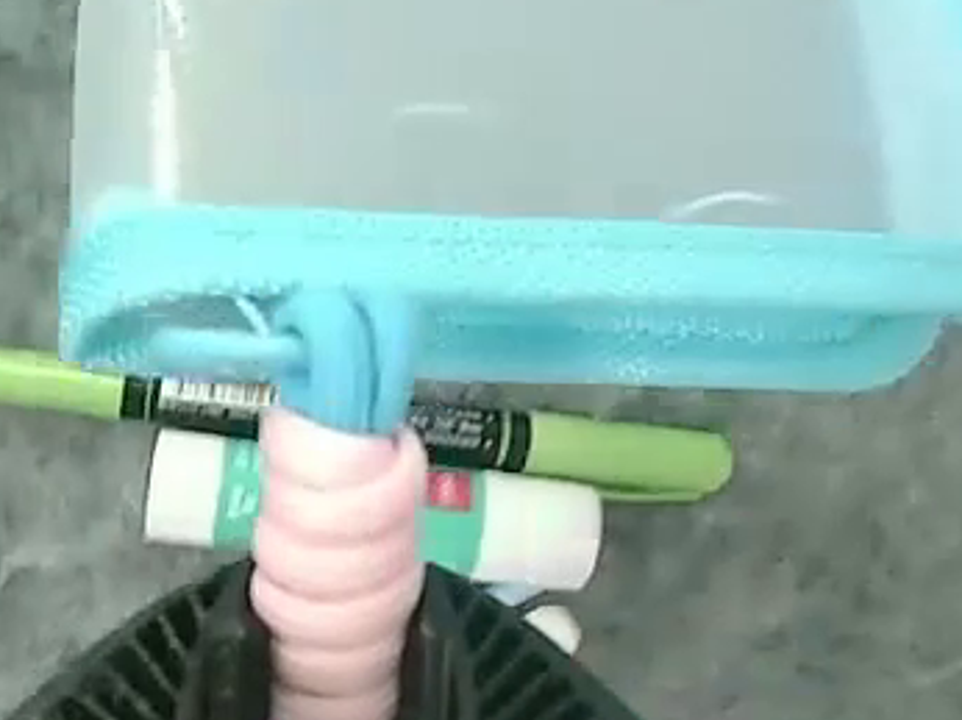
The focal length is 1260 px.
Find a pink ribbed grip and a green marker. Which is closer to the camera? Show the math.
Pink ribbed grip: at (340, 571), depth ≈ 12.2 cm
Green marker: at (643, 462), depth ≈ 24.6 cm
Compare the depths: 12.2 < 24.6
Closer: pink ribbed grip
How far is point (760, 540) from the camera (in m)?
0.259
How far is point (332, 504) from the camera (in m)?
0.121
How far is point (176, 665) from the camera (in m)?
0.118
